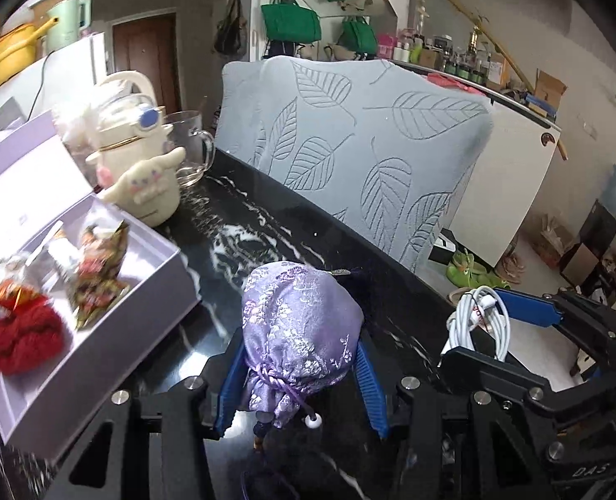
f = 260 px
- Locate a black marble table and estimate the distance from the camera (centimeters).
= (234,244), 26 cm
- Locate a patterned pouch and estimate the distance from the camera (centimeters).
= (97,277), 15 cm
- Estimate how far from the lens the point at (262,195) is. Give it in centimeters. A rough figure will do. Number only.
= 34
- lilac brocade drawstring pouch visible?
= Yep
